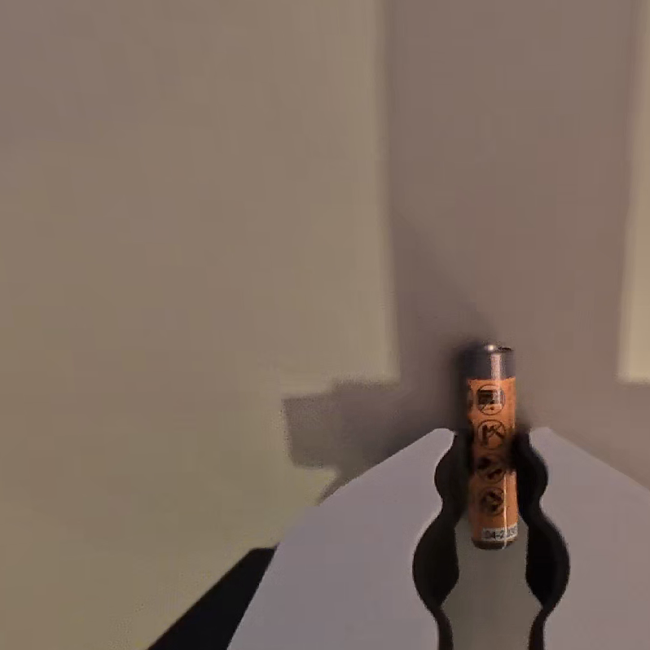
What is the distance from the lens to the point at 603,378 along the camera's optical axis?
5.18 inches

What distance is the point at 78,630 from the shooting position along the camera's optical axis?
0.17 metres

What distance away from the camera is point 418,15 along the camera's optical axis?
13.9cm

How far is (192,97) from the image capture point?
0.15m

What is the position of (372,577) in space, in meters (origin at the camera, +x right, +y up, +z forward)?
(0.007, -0.035, 0.086)

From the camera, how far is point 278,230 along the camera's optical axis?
151 millimetres

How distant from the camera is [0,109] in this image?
165 millimetres

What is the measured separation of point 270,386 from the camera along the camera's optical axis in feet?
0.51

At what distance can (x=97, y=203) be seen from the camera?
0.531 feet

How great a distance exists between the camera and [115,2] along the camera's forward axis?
156 millimetres
